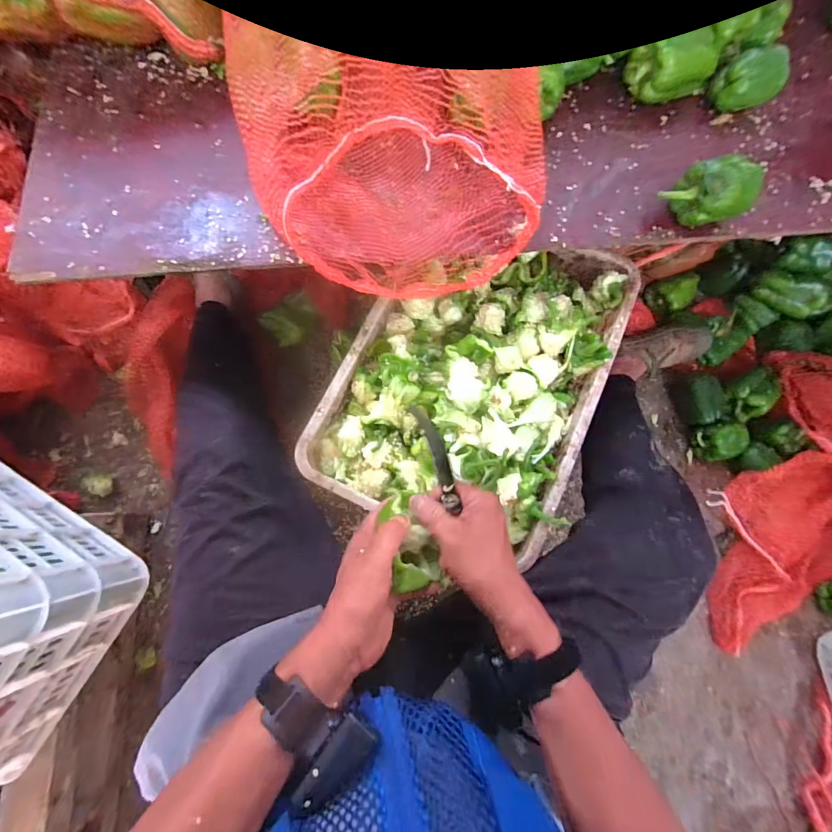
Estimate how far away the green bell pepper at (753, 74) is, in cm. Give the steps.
Edges: (707, 95), (790, 67)
True size ≈ 13.2 cm
Size in pixels = √((790 − 707)² + (95 − 67)²) = 88 px
Focal length ≈ 390 px
Distance from the camera = focal length × true size / size in pixels = 390 × 13.2 / 88 = 58.5 cm
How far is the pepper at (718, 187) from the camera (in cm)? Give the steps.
Edges: (659, 197), (765, 168)
True size ≈ 14.8 cm
Size in pixels = √((765 − 659)² + (197 − 168)²) = 110 px
Distance from the camera = focal length × true size / size in pixels = 390 × 14.8 / 110 = 52.5 cm
